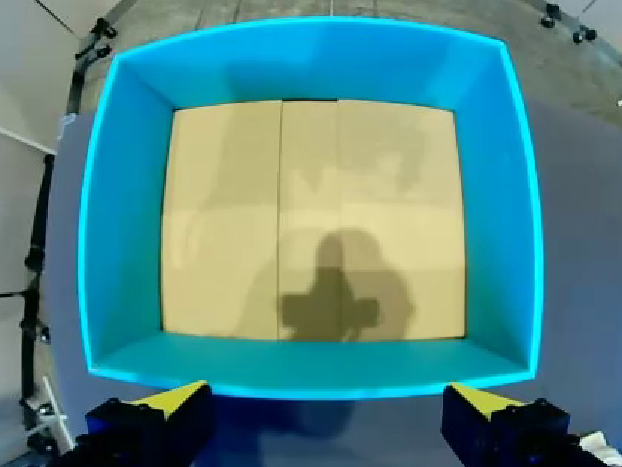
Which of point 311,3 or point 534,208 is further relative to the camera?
point 311,3

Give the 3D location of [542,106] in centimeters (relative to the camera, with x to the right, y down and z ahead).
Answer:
(33.7, -20.3, 35.1)

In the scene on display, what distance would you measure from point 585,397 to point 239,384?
505mm

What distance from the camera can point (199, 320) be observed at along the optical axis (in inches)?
13.28

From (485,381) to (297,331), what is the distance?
0.202 meters

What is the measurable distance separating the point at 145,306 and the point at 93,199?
13.8 cm

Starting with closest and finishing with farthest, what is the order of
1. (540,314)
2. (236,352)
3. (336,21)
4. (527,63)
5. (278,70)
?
(540,314), (336,21), (236,352), (278,70), (527,63)

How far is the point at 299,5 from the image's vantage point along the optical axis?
4.117 feet

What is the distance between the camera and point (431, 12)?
4.024 ft

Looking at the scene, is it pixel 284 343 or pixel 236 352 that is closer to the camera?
pixel 236 352

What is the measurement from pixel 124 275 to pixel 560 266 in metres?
0.521

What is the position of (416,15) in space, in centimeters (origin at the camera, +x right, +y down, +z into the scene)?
(49.2, -109.7, 122.6)

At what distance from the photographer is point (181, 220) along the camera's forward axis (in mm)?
351

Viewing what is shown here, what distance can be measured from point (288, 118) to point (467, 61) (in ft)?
0.686

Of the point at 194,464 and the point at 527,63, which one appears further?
the point at 527,63

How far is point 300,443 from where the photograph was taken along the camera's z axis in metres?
0.318

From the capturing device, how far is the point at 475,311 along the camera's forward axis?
299 millimetres

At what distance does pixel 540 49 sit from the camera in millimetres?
1184

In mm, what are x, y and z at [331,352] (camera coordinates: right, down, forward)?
(19, 112, 281)

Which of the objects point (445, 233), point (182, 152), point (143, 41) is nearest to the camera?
point (445, 233)

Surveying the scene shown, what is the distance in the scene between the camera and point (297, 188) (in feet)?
1.139

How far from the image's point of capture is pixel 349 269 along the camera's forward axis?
1.097ft

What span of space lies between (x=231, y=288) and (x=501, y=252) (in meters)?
0.280
